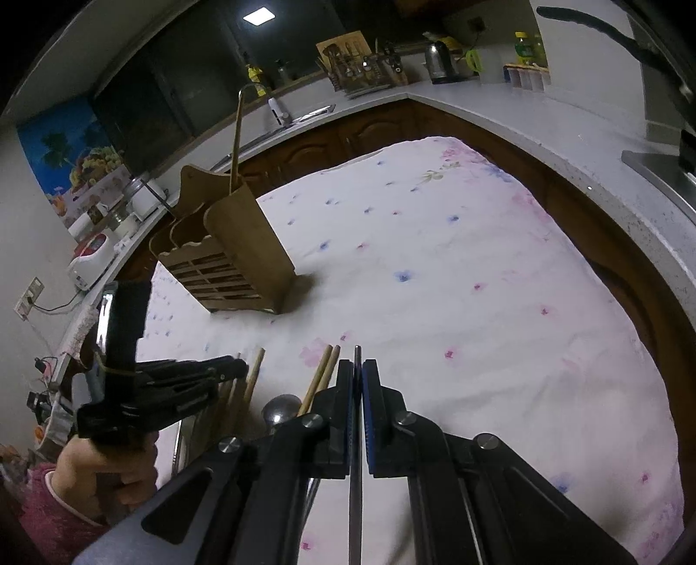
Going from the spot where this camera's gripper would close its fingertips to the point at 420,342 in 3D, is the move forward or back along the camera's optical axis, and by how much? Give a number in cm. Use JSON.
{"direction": "forward", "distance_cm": 6.8}

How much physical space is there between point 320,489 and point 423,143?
1.718 ft

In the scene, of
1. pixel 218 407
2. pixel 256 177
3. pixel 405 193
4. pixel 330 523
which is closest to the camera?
pixel 330 523

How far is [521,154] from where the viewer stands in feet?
1.027

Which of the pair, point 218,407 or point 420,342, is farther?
point 218,407

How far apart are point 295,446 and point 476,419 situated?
130 millimetres

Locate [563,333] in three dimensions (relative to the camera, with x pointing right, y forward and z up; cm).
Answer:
(15.7, 14.9, -2.6)

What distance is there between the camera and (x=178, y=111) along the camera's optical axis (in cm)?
122.0

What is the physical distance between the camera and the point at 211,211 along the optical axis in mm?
200

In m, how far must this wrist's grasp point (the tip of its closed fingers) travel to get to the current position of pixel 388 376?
0.070

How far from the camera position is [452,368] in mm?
174

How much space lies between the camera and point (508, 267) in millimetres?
206

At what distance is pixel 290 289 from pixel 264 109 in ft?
5.011

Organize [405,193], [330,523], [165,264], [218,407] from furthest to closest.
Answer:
[405,193], [165,264], [218,407], [330,523]

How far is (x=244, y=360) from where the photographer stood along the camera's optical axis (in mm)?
253

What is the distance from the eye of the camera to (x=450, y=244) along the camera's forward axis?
25.2cm

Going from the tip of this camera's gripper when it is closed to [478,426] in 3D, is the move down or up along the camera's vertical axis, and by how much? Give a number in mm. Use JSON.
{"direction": "down", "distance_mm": 45}

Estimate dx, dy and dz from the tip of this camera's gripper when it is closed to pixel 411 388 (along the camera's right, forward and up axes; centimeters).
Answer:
(4.1, 4.7, -2.8)

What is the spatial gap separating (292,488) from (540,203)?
1.499 ft

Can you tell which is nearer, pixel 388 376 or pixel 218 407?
pixel 388 376

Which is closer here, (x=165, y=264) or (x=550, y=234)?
(x=550, y=234)

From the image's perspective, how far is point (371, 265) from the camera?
275 mm

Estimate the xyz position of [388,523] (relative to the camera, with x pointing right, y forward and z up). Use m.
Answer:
(0.023, 0.119, -0.140)

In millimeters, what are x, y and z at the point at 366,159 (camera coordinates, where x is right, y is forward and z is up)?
(30, 460, 263)

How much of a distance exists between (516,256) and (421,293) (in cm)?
9.9

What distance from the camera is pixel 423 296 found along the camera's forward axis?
8.84 inches

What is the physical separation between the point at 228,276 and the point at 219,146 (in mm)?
1667
